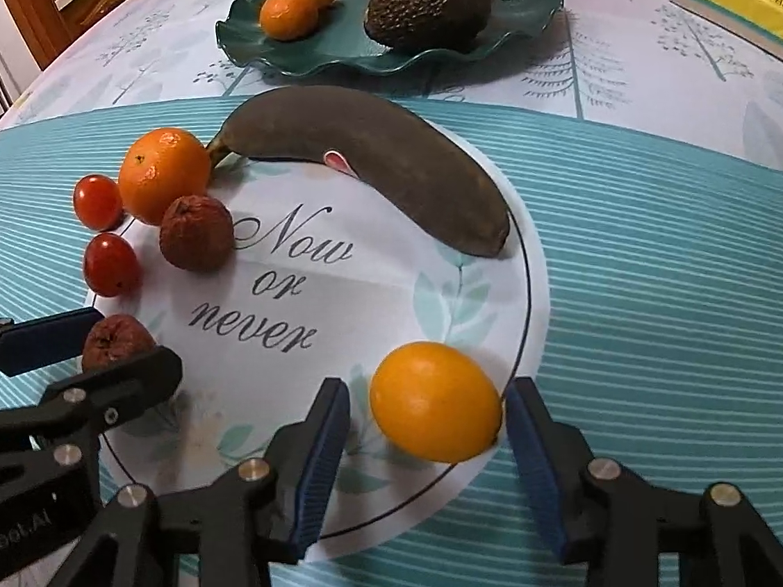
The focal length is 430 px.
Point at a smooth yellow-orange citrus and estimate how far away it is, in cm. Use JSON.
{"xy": [436, 402], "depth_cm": 10.7}
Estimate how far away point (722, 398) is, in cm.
11.9
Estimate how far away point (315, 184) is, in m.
0.179
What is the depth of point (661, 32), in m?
0.251
